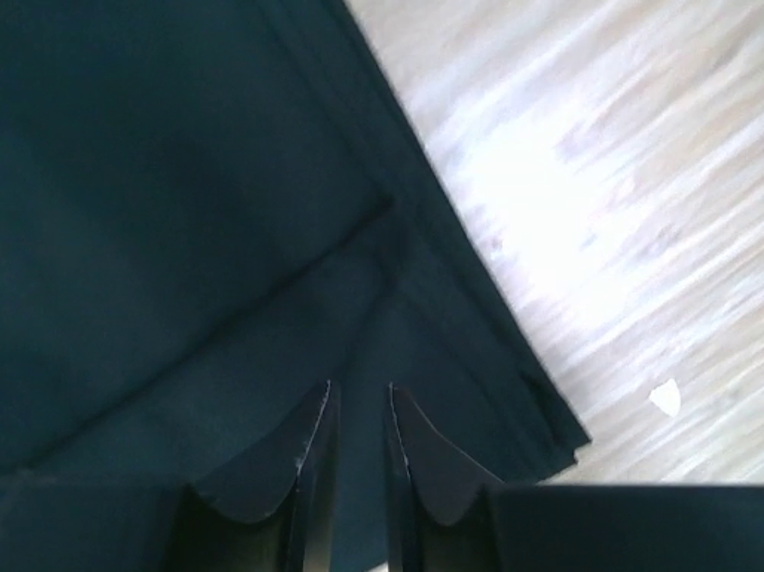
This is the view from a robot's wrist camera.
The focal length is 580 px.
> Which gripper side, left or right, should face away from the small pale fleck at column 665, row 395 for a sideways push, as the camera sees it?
left
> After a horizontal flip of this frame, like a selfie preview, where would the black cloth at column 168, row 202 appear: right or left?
right
